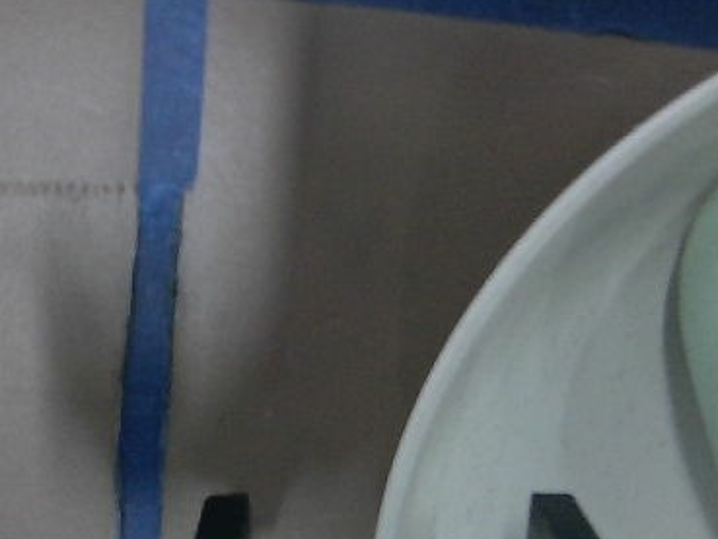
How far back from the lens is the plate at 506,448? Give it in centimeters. 16.4 cm
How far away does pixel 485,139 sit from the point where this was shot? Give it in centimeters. 16.6 cm
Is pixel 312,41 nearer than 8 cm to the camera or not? nope
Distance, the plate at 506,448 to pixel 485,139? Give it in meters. 0.056 m
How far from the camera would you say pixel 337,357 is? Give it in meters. 0.172 m
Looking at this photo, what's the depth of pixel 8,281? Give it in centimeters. 16.1 cm
